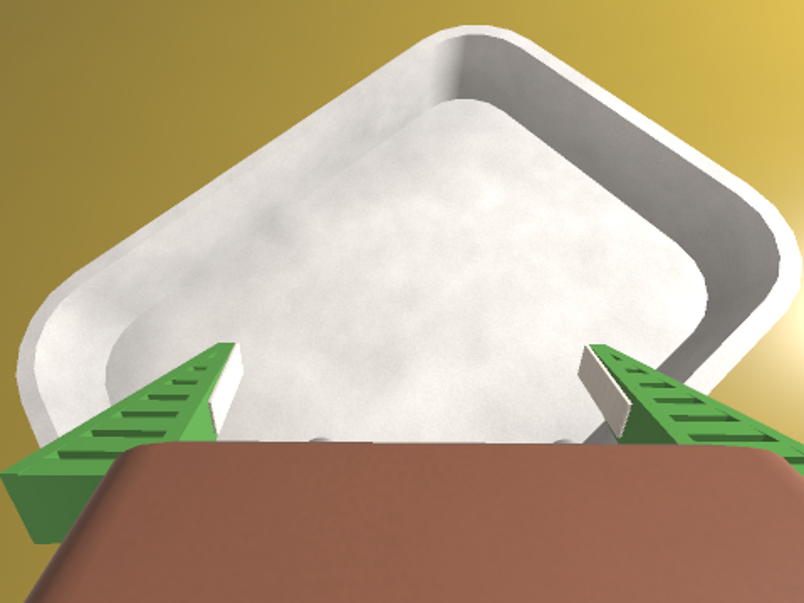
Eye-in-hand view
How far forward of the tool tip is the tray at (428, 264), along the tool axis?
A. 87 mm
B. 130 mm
A.

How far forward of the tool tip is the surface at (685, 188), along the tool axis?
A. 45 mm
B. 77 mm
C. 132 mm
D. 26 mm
B.

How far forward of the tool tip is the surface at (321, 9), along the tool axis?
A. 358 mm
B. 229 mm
B.

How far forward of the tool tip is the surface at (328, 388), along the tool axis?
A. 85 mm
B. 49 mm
B.

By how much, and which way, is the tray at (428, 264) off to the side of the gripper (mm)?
Right: 16 mm

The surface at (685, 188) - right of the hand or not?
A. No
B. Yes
B.

